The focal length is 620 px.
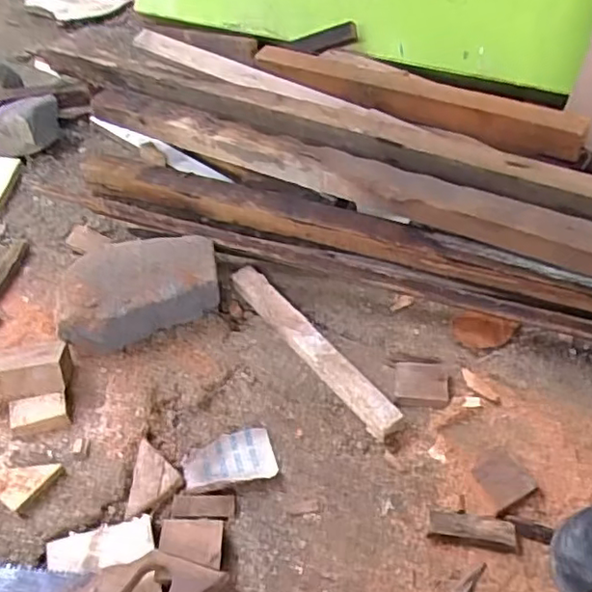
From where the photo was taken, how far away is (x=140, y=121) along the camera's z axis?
96.1cm

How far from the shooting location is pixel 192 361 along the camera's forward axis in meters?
0.767

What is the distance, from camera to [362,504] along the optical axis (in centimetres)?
64.6

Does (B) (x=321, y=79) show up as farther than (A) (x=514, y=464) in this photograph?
Yes

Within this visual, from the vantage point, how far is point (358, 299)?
2.776ft

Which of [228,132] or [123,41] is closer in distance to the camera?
[228,132]

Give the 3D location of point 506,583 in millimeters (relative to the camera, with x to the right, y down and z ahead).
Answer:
(197, 269, 583)

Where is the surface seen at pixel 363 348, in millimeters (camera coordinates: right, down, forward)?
(85, 66, 780)

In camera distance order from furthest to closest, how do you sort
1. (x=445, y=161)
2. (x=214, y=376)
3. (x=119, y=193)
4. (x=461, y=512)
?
(x=119, y=193), (x=445, y=161), (x=214, y=376), (x=461, y=512)

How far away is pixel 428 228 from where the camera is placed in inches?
33.48

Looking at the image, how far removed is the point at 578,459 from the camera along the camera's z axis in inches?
26.23

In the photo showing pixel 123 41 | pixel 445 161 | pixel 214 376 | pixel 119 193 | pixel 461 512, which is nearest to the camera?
pixel 461 512

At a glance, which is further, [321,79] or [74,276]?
[321,79]

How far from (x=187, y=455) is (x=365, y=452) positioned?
0.644ft

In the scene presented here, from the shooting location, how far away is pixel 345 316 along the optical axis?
82.9 cm

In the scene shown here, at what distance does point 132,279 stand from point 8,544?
1.035 ft

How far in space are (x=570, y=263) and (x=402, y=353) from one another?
0.238 metres

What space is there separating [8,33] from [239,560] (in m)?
1.281

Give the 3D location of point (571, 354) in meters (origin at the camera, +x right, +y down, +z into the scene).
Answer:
(0.344, 0.073, 0.779)

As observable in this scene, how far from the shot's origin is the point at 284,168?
888 mm

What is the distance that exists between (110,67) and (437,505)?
833 mm

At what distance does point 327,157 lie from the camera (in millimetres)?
880

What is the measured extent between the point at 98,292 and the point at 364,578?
1.422 feet
